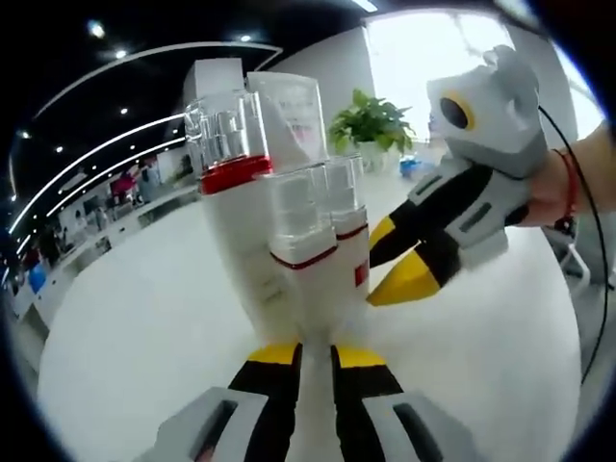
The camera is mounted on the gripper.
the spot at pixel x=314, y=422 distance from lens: 9.0 cm.
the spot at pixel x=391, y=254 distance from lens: 15.3 cm.
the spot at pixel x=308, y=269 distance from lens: 9.9 cm.
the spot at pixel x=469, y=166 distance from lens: 10.8 cm.
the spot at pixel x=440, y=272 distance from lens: 9.9 cm.
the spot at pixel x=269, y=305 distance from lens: 11.1 cm.
